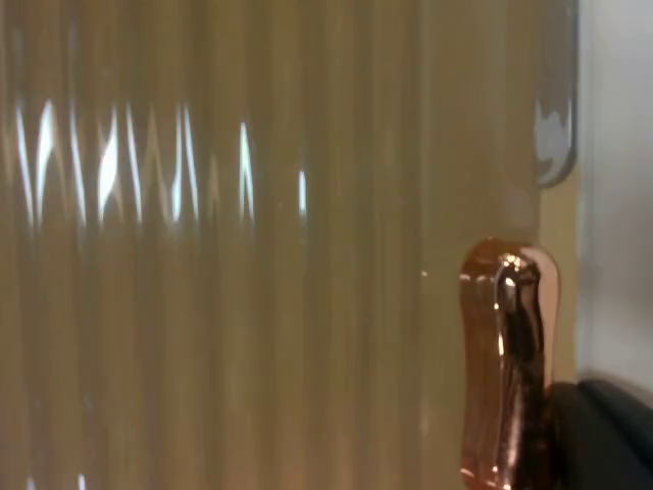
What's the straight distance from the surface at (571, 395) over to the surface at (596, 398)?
0.4 cm
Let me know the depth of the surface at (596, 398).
10.9 cm
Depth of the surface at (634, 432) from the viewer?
9.8 cm
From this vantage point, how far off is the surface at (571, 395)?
11.0 cm
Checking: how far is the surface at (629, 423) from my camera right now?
10.1 cm
